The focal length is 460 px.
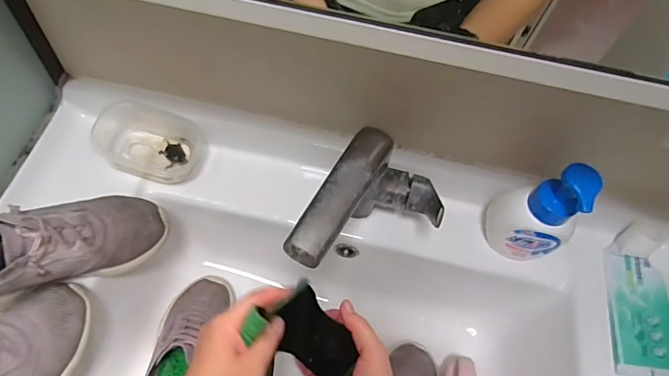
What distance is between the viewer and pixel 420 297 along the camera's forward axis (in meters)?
0.650

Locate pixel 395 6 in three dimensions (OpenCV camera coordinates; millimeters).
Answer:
(85, -260, 652)

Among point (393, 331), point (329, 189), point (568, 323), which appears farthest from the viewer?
point (393, 331)

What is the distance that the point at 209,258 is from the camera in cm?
65.2

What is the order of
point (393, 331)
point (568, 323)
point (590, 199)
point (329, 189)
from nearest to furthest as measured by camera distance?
point (329, 189), point (590, 199), point (568, 323), point (393, 331)

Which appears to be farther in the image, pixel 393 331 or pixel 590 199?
pixel 393 331

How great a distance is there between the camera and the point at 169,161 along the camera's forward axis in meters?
0.571

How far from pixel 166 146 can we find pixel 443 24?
15.00 inches

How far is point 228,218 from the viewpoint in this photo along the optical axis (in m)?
0.662

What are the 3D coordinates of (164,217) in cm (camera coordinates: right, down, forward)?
(-19.7, 3.4, 51.6)

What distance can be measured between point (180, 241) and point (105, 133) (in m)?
0.175

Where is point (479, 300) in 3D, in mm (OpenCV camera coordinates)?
(189, 147, 613)

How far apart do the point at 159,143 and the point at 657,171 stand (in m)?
0.622

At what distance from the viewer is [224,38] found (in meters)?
0.590

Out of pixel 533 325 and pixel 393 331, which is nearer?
pixel 533 325

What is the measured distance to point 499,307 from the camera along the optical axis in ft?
1.959

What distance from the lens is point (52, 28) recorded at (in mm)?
531

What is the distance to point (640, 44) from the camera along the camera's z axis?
0.726m

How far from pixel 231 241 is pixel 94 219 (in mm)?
222

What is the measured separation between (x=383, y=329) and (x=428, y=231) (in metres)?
0.172

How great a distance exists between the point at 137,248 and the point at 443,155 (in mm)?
380

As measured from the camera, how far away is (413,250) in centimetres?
59.4

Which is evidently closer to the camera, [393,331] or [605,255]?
[605,255]
